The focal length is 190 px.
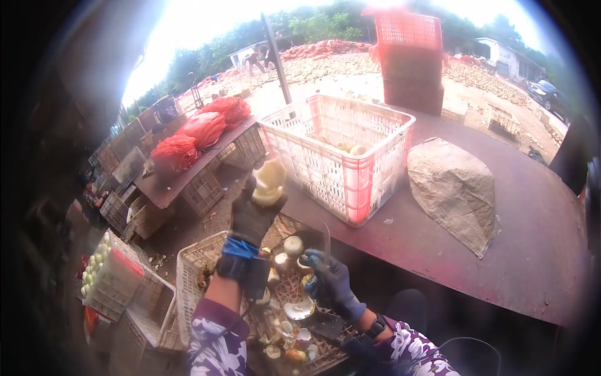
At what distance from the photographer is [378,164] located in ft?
1.521

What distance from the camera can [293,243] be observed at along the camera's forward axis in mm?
623

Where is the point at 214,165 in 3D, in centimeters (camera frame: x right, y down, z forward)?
(-83.5, -36.9, 153.7)

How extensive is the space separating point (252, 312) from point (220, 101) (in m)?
1.391

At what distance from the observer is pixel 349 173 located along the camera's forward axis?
445 mm

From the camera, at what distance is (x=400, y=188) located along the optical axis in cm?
58.4

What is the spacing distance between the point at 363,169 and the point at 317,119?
0.458 metres

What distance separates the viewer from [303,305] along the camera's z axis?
52.5cm

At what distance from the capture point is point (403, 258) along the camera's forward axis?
47.9cm

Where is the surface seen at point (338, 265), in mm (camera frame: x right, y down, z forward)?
(56, 109, 343)

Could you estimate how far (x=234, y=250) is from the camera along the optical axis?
10.84 inches

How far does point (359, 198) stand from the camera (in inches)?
19.40

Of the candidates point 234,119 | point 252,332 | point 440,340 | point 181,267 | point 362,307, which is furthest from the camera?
point 234,119

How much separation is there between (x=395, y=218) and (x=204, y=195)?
113.5cm

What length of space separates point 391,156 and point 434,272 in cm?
34.7

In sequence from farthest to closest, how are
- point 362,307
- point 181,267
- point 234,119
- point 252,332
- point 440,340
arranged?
point 234,119 > point 181,267 > point 252,332 > point 440,340 > point 362,307

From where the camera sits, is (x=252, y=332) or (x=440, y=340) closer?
(x=440, y=340)

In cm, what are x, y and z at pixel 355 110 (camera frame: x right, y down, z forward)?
(16.7, -34.9, 61.9)

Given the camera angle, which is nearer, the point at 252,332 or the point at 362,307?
the point at 362,307

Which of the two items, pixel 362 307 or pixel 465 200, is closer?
pixel 362 307

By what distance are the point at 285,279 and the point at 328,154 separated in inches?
16.08

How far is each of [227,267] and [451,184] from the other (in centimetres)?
65.0

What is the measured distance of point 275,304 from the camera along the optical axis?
54.4 cm
